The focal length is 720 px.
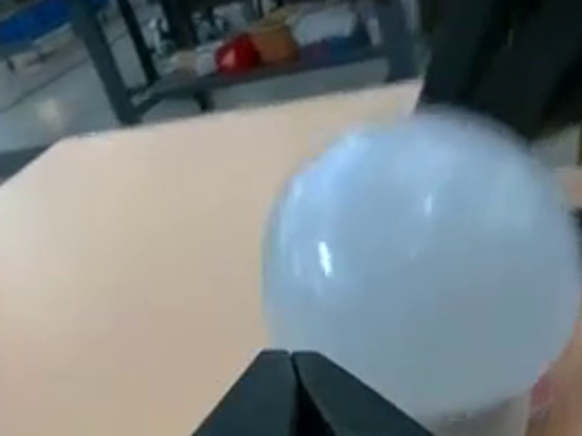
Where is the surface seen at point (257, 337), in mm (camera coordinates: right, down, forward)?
(-29, 101, 603)

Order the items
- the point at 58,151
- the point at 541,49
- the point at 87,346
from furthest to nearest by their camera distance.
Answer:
the point at 58,151 > the point at 87,346 > the point at 541,49

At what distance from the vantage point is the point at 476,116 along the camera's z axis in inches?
6.70

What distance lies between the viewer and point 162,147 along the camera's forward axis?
1108 millimetres

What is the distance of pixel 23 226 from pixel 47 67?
4.846 metres

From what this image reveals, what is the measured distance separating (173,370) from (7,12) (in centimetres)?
563.8

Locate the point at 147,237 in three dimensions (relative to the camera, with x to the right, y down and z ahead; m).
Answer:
(-0.172, 0.024, 0.839)

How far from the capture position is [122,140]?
1.205 m

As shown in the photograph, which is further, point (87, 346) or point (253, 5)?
point (253, 5)

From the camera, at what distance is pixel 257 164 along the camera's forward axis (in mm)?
933

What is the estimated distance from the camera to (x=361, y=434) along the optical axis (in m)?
0.076

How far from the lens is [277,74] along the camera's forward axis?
2.562 m

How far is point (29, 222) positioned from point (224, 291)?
44.8 cm

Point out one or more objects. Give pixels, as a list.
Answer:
- bulb (423, 273)

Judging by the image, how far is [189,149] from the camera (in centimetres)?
106.3

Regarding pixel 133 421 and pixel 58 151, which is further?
pixel 58 151

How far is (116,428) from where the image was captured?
21.55 inches

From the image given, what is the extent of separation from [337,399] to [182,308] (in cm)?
60.2
